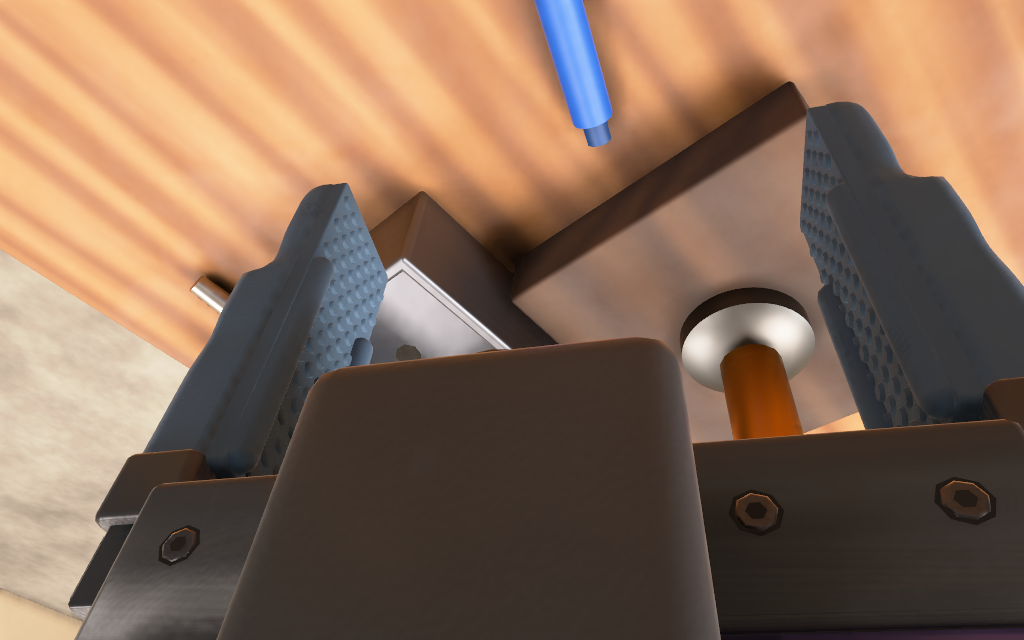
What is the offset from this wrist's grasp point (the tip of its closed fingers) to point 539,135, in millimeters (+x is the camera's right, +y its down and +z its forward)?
(-2, -50, 136)

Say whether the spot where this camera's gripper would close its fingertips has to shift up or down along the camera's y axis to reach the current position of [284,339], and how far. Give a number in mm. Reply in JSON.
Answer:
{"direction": "down", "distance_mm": 29}

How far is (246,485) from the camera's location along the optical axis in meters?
0.08

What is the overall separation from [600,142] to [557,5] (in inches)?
2.19

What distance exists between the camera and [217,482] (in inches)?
3.31

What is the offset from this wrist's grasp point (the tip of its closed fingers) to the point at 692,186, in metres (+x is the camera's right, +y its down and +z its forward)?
(0.055, -0.025, 0.114)

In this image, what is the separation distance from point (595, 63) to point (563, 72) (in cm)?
1.2

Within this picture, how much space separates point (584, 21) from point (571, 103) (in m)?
0.03

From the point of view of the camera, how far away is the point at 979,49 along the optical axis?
0.840 ft

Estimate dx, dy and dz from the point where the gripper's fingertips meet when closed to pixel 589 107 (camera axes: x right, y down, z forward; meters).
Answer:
(0.016, -0.054, 0.110)

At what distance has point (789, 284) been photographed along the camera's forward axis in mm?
297

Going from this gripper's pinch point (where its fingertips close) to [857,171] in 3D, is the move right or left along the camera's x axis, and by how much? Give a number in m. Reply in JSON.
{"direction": "right", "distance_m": 0.044}

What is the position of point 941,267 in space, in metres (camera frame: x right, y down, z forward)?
(0.059, -0.007, 0.097)

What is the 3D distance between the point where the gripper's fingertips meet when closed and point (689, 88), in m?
0.14

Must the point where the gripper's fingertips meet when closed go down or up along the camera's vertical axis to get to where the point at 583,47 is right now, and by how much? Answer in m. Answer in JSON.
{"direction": "up", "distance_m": 0.071}

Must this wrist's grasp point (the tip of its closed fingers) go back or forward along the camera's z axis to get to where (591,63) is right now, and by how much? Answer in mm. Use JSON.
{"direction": "forward", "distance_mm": 101}

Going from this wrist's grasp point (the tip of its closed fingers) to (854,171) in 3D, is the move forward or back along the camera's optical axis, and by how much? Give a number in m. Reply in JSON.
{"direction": "back", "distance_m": 0.037}

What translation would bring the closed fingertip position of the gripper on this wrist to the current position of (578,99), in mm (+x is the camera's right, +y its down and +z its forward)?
(11, -56, 108)

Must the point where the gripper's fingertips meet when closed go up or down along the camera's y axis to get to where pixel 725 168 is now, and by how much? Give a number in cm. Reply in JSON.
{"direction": "up", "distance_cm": 3.0}

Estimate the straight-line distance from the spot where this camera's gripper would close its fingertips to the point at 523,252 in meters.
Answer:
0.18
